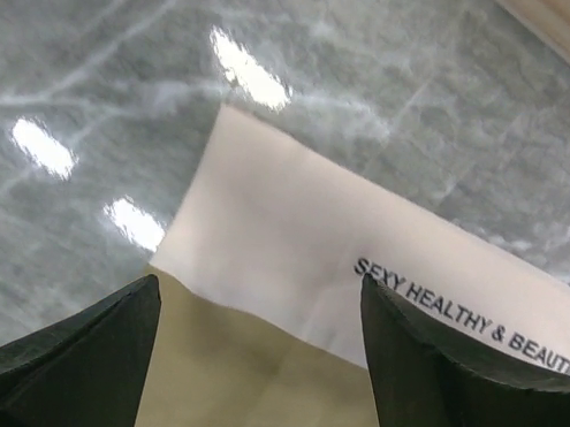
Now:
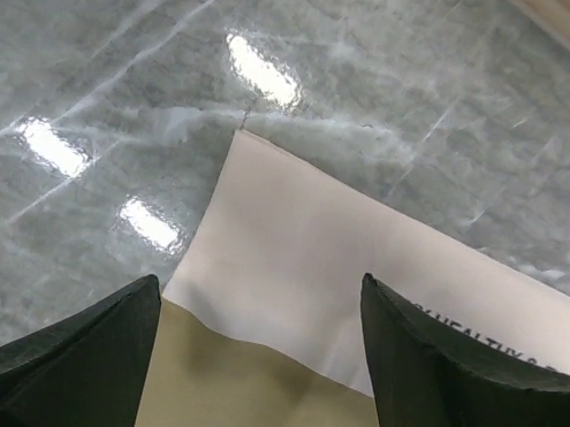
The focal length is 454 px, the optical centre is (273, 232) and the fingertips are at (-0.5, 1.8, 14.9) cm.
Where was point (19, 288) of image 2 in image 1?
[9, 255]
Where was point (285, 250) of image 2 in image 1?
[268, 220]
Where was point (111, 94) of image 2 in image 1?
[102, 68]
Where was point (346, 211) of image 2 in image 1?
[326, 183]
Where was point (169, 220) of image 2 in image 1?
[157, 190]
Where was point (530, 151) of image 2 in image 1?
[498, 128]
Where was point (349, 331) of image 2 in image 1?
[329, 299]
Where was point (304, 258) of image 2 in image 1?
[287, 228]
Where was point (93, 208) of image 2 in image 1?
[84, 178]
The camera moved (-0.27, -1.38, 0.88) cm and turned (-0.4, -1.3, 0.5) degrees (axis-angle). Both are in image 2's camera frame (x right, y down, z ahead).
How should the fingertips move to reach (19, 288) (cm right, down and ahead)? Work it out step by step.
Same point in image 1: (9, 255)
Lens distortion: small
Without the rotation = (9, 255) rotated by (0.4, 1.3, -0.5) degrees = (23, 254)
Disparity in y = 254 − 288 = -34 px
Pixels from centre = 254 − 232 = 22 px
Depth = (focal length × move down − pixels from centre × move ahead) / disparity = (454 × (-1.38) − 22 × 0.88) / (-34) = (-626.52 − 19.36) / (-34) = -645.88 / (-34) = 19.0 cm
Right of the camera ≈ -10.8 cm
Down from the camera ≈ 2.4 cm
From the fingertips = (right, down, depth) − fingertips = (-10.8, 2.4, 19.0) − (-0.5, 1.8, 14.9) = (-10.3, 0.6, 4.1) cm
Would closing now pinch that exact spot? no
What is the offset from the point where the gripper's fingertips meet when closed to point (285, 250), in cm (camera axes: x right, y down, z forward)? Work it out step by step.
Same point in image 1: (268, 220)
Lens distortion: small
Without the rotation = (268, 220) rotated by (0.4, 1.3, -0.5) degrees = (278, 217)
Disparity in y = 217 − 250 = -33 px
Pixels from centre = 217 − 232 = -15 px
Depth = (focal length × move down − pixels from centre × move ahead) / disparity = (454 × (-1.38) − (-15) × 0.88) / (-33) = (-626.52 − (-13.2)) / (-33) = -613.32 / (-33) = 18.6 cm
Right of the camera = (x − centre x) × depth / focal length = (285 − 273) × 18.6 / 454 = 0.5 cm
Down from the camera = (y − centre y) × depth / focal length = (250 − 232) × 18.6 / 454 = 0.7 cm
From the fingertips = (right, down, depth) − fingertips = (0.5, 0.7, 18.6) − (-0.5, 1.8, 14.9) = (1.0, -1.1, 3.7) cm
Would closing now pinch that exact spot? no
